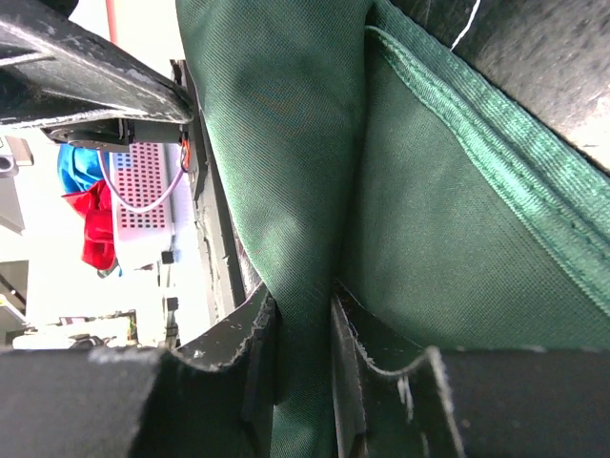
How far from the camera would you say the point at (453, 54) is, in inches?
Roughly 3.5 inches.
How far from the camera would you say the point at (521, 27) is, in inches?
Roughly 2.9 inches.
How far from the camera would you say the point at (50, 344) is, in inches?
Roughly 33.1 inches.
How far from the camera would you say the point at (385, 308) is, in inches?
Roughly 4.8 inches.
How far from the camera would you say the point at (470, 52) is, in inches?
Roughly 3.4 inches.
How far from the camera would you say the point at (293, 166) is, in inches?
Roughly 4.4 inches.
